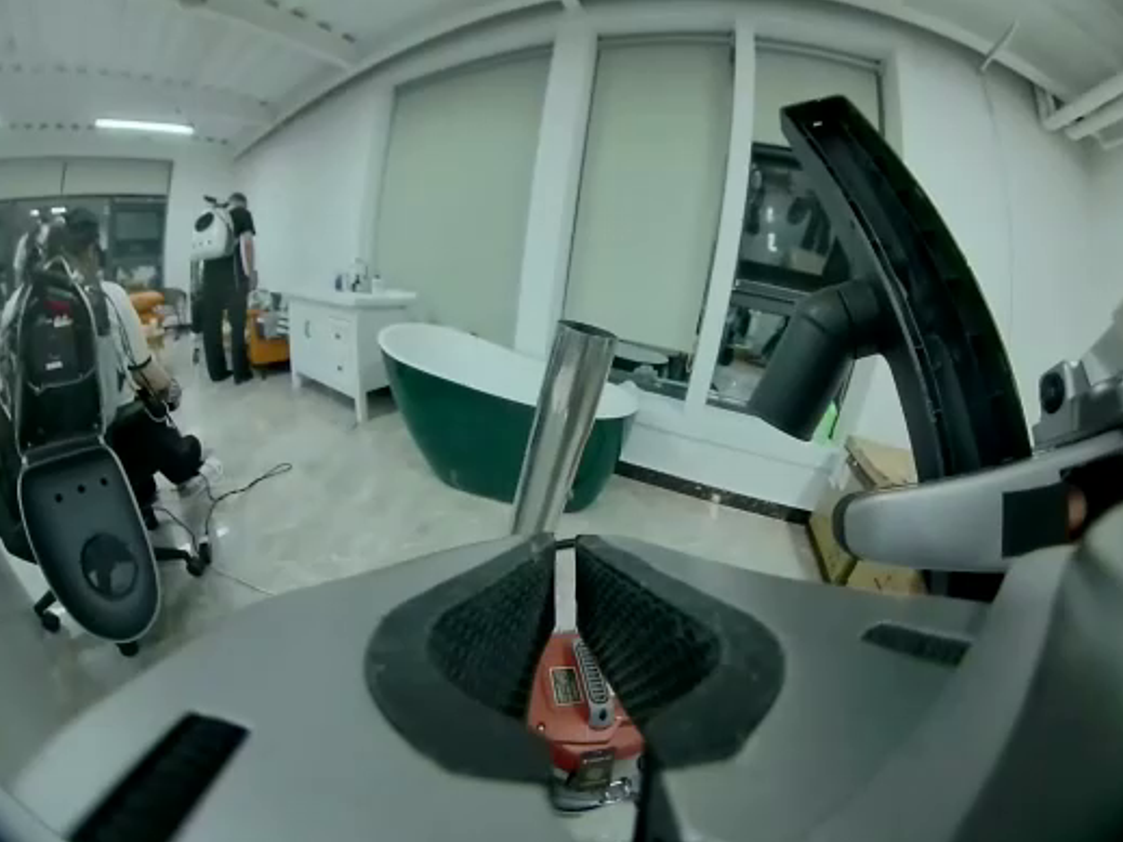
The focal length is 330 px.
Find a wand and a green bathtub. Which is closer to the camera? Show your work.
Wand: pixel (567, 421), depth ≈ 15.8 cm
Green bathtub: pixel (487, 410), depth ≈ 120.6 cm
Depths: 15.8 < 120.6
Closer: wand
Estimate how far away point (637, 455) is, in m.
1.690
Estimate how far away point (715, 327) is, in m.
1.488
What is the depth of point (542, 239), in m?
1.681
